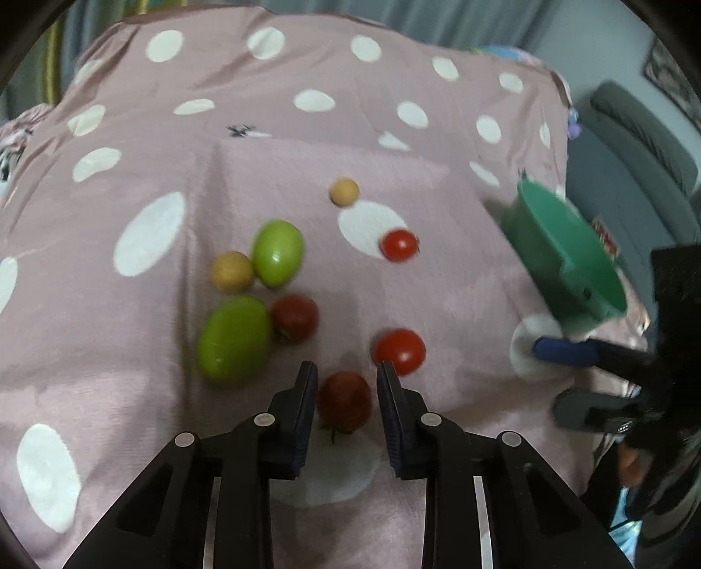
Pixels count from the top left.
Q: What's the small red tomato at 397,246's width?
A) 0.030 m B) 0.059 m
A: A) 0.030 m
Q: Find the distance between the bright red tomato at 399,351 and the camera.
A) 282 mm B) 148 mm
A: B) 148 mm
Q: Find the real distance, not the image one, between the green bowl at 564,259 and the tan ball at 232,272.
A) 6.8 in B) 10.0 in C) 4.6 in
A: B) 10.0 in
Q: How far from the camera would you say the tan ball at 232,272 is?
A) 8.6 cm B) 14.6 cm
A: B) 14.6 cm
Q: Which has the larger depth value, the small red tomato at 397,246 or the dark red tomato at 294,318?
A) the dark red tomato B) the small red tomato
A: B) the small red tomato
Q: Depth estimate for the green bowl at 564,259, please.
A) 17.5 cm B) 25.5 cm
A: A) 17.5 cm
